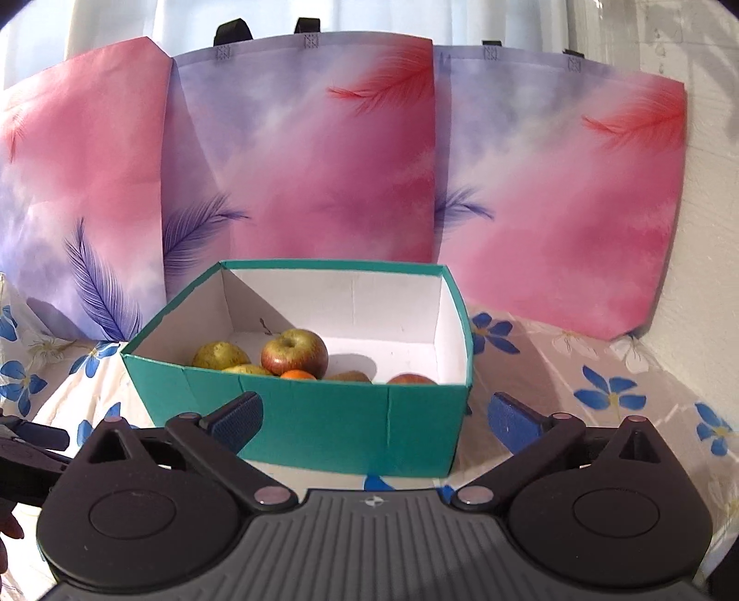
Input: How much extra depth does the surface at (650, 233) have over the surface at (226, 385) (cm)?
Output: 11.5
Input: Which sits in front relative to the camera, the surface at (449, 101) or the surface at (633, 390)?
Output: surface at (633, 390)
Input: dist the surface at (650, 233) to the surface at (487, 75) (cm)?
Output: 31.1
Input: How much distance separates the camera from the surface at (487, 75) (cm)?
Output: 37.9
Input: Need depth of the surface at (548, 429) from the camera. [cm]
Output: 8.5
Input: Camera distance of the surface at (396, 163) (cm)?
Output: 44.3
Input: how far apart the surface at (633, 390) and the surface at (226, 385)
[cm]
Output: 44.8
